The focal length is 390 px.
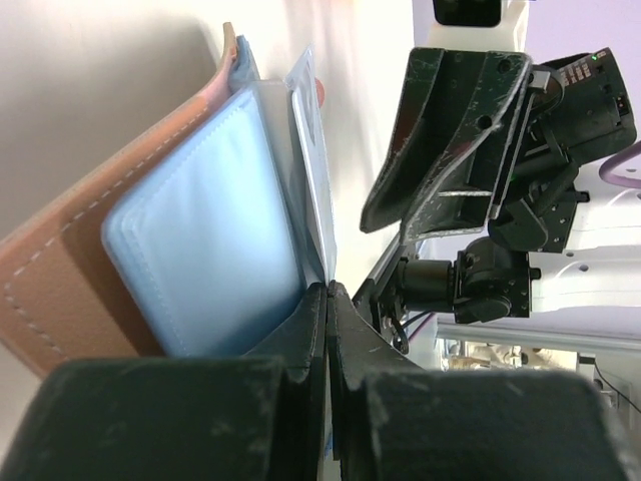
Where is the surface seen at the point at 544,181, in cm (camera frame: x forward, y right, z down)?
(30.8, 17.4, -4.7)

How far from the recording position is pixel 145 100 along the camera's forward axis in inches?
5.52

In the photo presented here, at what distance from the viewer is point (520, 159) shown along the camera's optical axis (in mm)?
310

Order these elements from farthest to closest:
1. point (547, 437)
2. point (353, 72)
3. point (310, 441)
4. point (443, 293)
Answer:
point (443, 293), point (353, 72), point (310, 441), point (547, 437)

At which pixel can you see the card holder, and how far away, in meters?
(200, 241), 0.086 meters

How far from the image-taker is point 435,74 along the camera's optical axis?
23.1 cm

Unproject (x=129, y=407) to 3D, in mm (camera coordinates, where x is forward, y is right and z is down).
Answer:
(32, -16, 14)

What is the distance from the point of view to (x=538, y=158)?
0.300 metres

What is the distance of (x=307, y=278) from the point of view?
13.5 cm

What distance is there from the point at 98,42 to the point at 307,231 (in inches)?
3.54

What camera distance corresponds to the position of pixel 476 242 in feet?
1.458

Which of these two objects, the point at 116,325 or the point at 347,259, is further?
the point at 347,259

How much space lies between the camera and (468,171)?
0.232 metres

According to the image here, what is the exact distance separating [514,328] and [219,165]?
851 millimetres

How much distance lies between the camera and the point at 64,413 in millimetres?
31

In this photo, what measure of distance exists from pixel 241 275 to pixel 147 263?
0.029 meters

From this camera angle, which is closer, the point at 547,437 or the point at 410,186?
the point at 547,437

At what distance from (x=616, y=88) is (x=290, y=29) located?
0.215 meters
